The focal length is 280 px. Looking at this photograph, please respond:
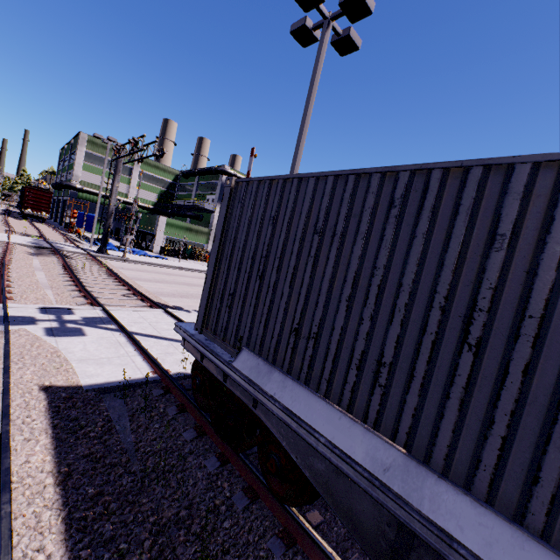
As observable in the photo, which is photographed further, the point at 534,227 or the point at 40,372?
the point at 40,372

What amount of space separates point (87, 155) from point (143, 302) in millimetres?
45305

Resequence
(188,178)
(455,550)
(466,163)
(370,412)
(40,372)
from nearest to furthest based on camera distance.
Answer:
(455,550), (466,163), (370,412), (40,372), (188,178)

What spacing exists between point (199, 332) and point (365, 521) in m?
3.33

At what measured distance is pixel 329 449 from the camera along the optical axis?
8.35 feet

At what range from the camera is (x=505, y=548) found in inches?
67.9

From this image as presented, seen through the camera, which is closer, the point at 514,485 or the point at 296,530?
the point at 514,485

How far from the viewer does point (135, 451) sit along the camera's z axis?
4.04 m

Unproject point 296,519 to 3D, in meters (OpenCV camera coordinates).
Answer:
(0.18, 2.71, 3.17)

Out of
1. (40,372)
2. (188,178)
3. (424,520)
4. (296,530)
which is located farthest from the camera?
(188,178)

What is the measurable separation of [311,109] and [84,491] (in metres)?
9.17

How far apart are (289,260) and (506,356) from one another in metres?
2.29

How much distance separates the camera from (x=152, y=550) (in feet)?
9.05

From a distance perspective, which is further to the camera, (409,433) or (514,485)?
(409,433)

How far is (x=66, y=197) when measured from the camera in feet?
156

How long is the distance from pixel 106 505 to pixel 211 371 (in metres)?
1.83

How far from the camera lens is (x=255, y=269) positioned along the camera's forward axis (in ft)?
13.1

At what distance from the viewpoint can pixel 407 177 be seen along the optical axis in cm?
254

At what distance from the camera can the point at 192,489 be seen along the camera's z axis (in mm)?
3545

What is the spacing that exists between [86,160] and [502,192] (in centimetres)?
5609

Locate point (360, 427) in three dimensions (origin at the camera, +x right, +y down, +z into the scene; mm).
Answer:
(726, 1337, 2539)

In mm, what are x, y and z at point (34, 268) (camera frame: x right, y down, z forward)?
(-12423, -598, 14172)

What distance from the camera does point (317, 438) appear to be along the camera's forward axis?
104 inches
